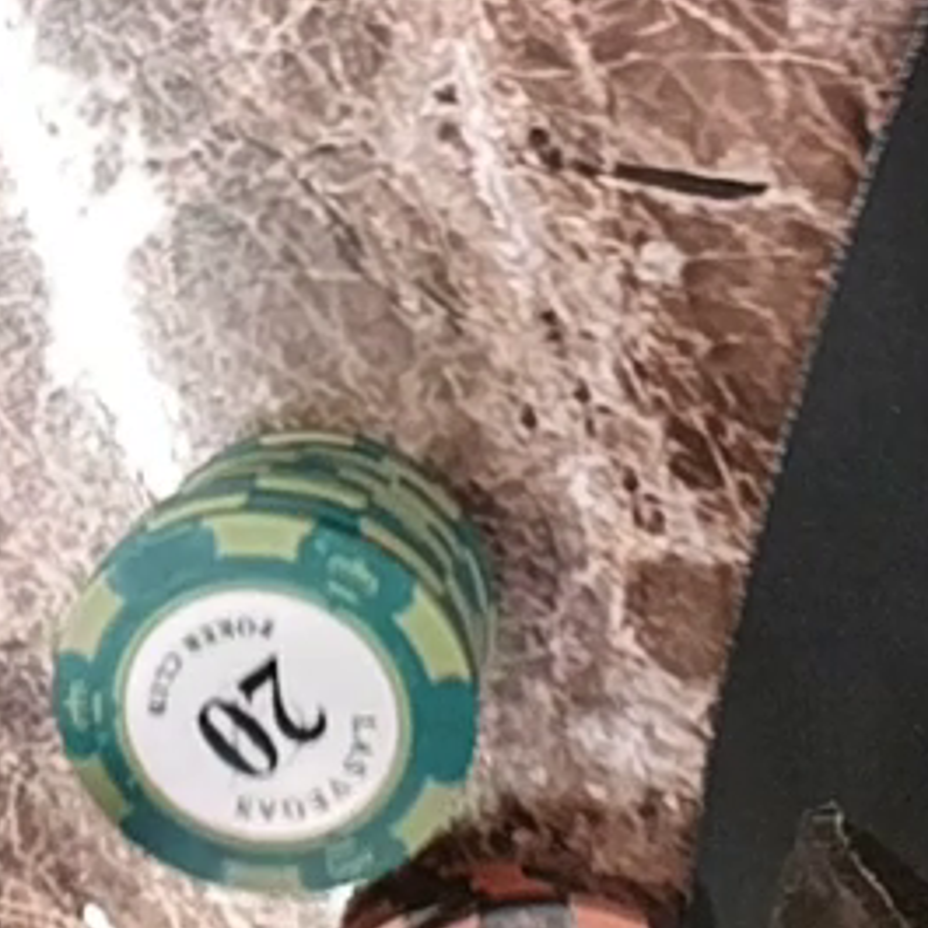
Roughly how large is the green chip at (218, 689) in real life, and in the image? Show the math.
Actual size ~ 3.9 cm
Edge pixels: (61, 658), (473, 740)
Apparent size = sqrt((473 - 61)**2 + (740 - 658)**2) = 420 px
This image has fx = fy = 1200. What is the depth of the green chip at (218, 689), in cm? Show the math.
Distance from the camera = focal length * actual size / apparent size = 1200 * 3.9 / 420 = 11.1 cm
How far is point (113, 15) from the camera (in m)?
0.130
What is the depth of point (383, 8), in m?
0.127
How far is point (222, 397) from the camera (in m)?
0.133
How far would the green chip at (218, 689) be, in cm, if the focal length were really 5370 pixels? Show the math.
Distance from the camera = focal length * actual size / apparent size = 5370 * 3.9 / 420 = 49.9 cm
